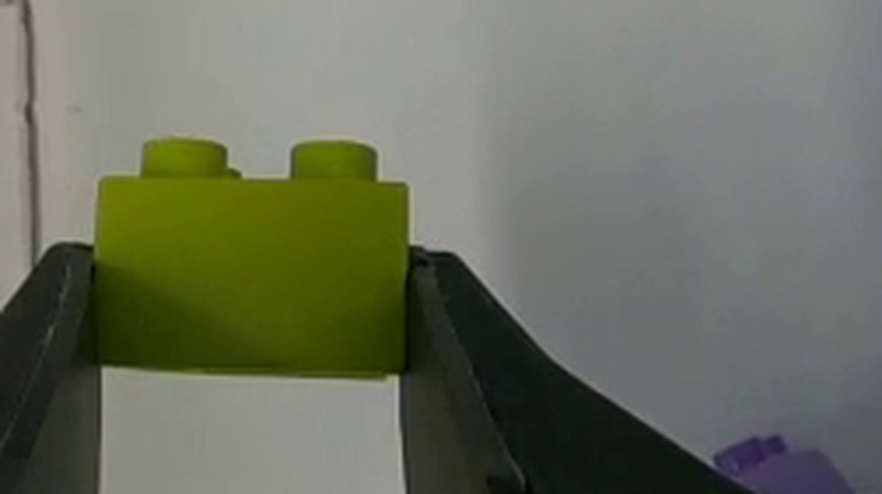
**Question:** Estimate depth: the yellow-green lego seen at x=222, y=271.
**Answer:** 137 mm.

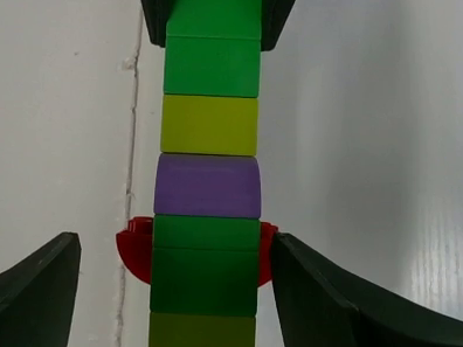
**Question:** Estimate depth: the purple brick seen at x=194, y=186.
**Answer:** 140 mm.

